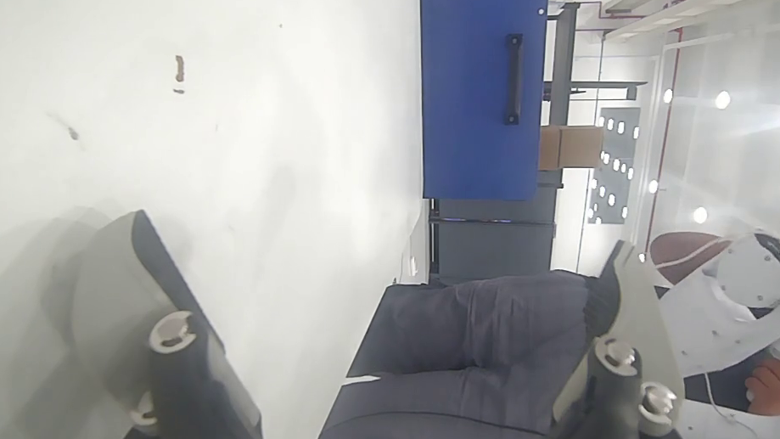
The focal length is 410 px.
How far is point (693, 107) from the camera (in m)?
6.278
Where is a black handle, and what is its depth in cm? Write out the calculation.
Location: (515, 42)
Endpoints: (512, 124), (515, 34)
Size in the image = sqrt((515 - 512)^2 + (124 - 34)^2) = 90 px
True size ≈ 13.5 cm
Distance from the camera = focal length * true size / size in the image = 410 * 13.5 / 90 = 61.5 cm
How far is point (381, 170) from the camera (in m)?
0.392
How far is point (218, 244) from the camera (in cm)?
14.8
